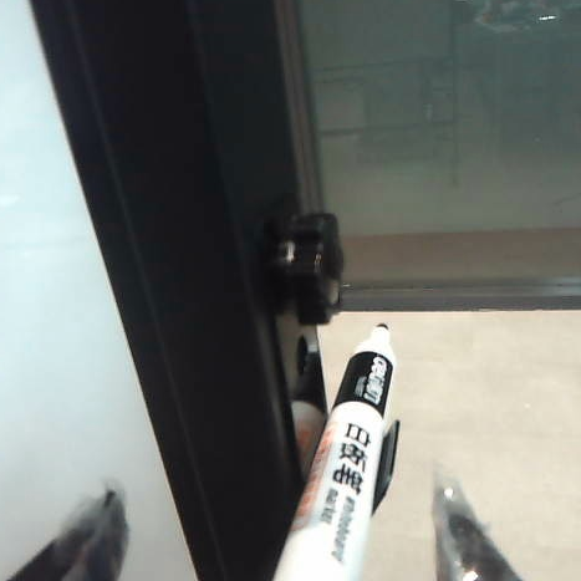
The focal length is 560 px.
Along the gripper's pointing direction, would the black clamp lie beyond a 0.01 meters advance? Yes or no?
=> yes
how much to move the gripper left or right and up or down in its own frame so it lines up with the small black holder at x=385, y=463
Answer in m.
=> 0.021 meters right; 0.022 meters down
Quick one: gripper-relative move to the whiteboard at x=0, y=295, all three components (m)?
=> 0.066 meters left; 0.012 meters up; 0.044 meters forward
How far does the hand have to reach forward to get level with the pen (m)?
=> 0.018 meters
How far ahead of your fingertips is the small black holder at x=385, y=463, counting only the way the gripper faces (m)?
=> 0.027 meters
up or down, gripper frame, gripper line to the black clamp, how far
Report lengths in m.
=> 0.029 meters up
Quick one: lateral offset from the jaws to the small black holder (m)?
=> 0.021 meters right
